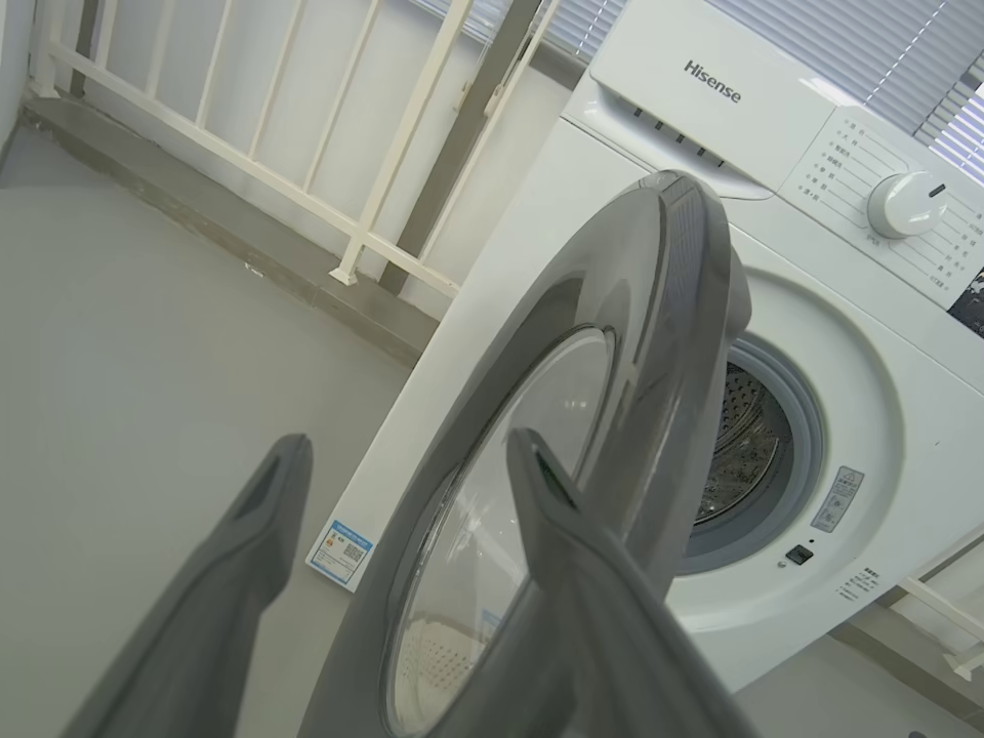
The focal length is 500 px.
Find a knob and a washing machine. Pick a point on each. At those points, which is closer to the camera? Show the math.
Knob: pixel (909, 198), depth ≈ 37.8 cm
Washing machine: pixel (896, 385), depth ≈ 43.4 cm
Depths: 37.8 < 43.4
Answer: knob
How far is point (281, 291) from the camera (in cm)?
125.5
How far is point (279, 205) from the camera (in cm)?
129.8
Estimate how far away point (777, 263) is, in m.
0.422
